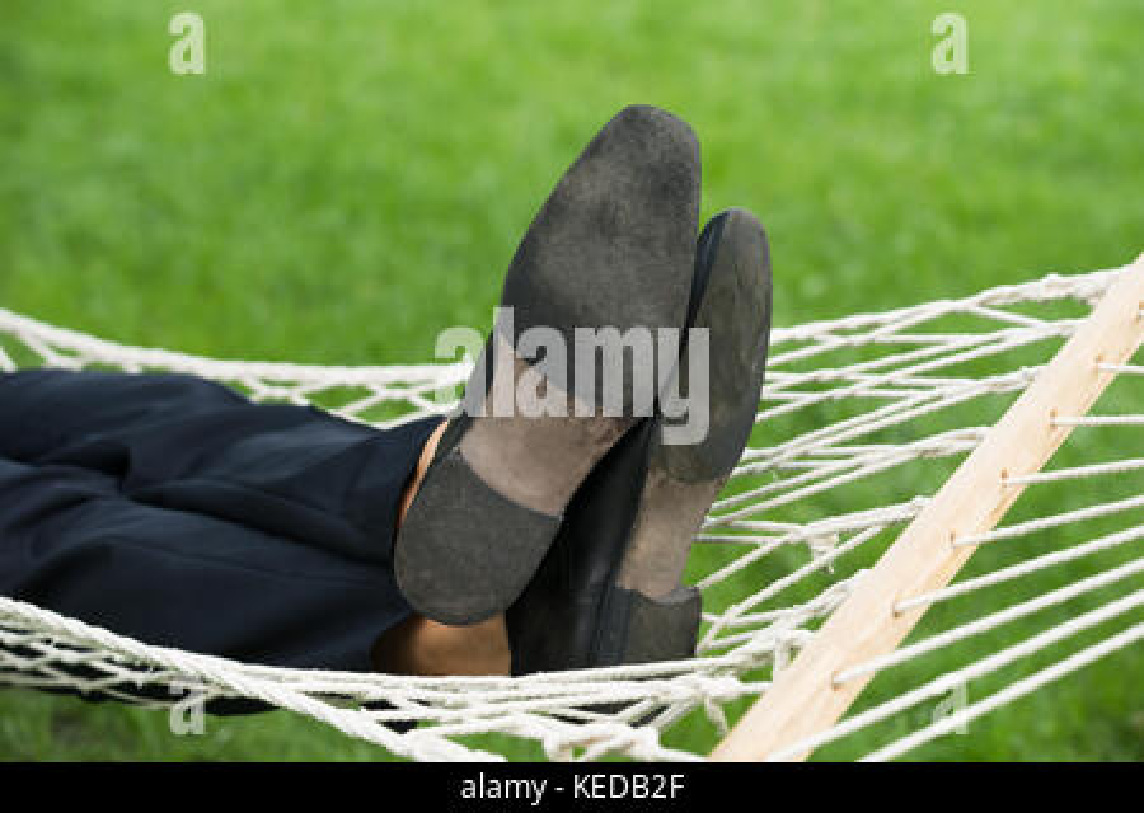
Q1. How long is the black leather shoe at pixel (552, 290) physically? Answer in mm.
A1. I make the black leather shoe at pixel (552, 290) about 282 mm.

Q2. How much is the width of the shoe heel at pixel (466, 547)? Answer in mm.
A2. I'd estimate 71 mm.

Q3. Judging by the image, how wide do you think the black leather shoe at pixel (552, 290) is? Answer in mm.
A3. 87 mm

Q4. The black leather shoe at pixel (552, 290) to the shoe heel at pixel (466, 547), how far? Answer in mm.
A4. I'd say 138 mm.

